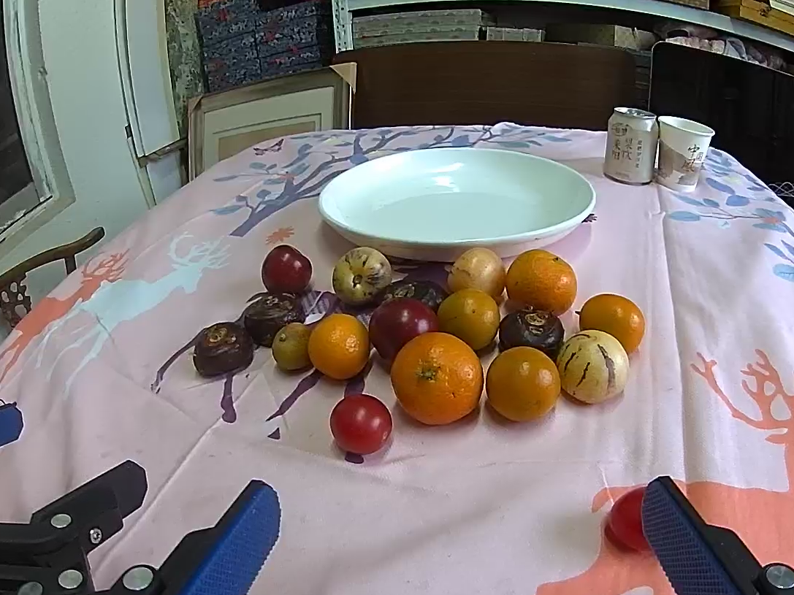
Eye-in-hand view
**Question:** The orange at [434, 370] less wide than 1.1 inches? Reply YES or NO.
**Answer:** NO

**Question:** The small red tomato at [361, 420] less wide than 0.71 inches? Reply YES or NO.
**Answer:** NO

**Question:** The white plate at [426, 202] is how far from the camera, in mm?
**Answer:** Approximately 438 millimeters

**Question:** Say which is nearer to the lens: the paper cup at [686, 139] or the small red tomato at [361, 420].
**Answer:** The small red tomato

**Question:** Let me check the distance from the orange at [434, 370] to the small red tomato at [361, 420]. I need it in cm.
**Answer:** Approximately 4.1 centimeters

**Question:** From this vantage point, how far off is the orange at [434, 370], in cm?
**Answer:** Approximately 20.8 centimeters

